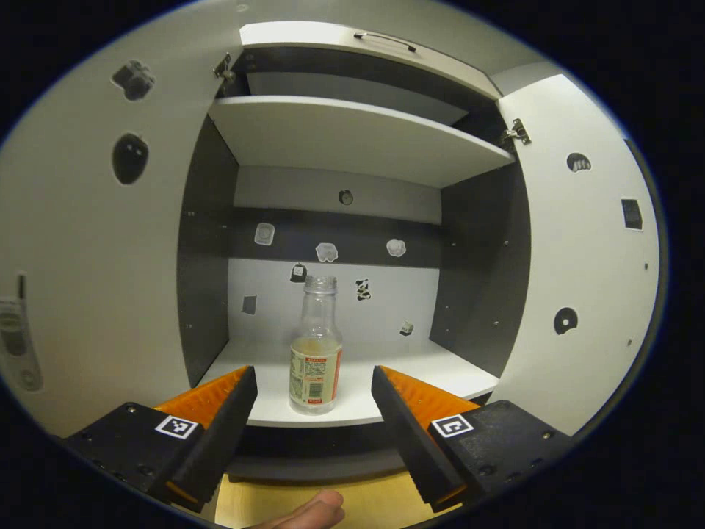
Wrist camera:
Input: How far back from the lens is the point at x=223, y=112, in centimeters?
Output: 21.0
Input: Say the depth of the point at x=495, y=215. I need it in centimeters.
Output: 37.4
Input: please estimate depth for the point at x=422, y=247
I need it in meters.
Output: 0.539
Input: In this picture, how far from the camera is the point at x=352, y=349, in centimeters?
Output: 48.1
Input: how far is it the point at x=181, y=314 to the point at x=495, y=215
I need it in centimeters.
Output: 51.9
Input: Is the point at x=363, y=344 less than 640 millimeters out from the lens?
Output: yes
